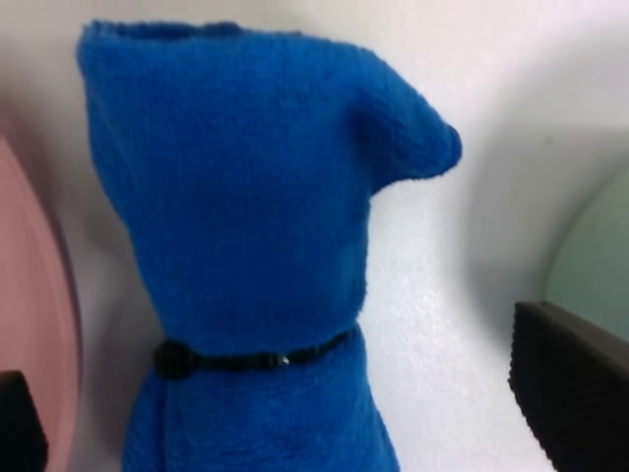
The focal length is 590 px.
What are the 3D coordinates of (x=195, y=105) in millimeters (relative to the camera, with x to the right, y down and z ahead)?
(-22, -25, 111)

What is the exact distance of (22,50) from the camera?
6.81 inches

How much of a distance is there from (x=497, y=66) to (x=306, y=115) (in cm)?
9.2

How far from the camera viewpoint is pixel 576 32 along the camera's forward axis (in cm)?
18.1

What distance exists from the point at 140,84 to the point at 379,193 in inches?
3.73

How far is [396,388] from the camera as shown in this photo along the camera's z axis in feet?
0.655

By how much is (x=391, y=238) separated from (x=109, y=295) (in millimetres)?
91

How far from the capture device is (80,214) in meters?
0.182

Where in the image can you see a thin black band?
(257, 359)

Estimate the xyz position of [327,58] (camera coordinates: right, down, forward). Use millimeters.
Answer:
(3, -36, 119)

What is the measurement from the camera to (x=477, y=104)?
184mm

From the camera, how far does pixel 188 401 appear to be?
13.6 centimetres

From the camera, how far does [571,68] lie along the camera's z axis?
0.183 meters

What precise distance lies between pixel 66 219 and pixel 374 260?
97mm

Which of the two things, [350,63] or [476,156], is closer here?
[350,63]

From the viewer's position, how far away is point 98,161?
12.4 centimetres

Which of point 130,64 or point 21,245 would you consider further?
point 21,245
